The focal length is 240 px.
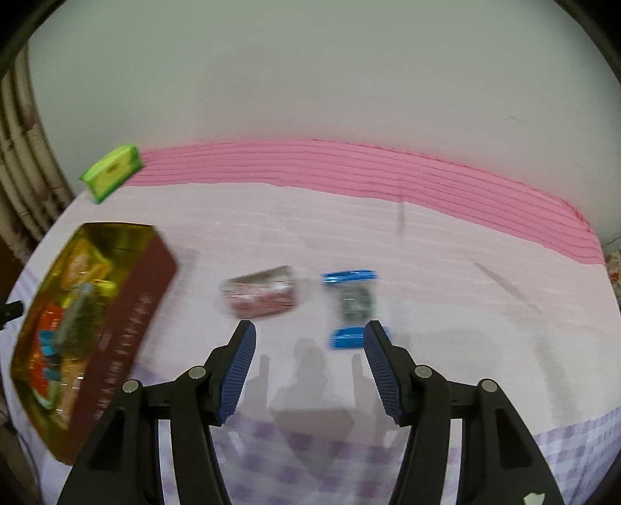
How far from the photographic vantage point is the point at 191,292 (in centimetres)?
19.6

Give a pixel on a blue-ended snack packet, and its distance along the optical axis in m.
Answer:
[352, 306], 0.169 m

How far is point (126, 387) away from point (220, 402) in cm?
3.7

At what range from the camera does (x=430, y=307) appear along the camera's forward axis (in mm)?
177

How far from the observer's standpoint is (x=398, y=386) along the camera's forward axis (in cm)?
6.7

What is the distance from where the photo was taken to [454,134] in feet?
0.992

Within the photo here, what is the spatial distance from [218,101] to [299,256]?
13.81 inches

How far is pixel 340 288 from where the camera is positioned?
0.589 feet

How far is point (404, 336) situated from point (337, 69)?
0.361 m

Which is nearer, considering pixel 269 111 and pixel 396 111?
pixel 396 111

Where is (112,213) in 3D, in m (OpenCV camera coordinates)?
(-0.333, -0.071, 0.298)

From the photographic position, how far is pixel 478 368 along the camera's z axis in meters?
0.138

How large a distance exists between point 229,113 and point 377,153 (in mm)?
273

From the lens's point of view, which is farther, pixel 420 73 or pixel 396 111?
pixel 396 111

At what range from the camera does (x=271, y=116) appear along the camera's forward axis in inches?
14.32

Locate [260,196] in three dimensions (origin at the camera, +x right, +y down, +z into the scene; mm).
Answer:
(-61, -69, 284)

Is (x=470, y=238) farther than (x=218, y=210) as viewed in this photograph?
No

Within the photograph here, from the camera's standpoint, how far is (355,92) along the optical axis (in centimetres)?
30.4

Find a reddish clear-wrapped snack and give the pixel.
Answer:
[262, 297]
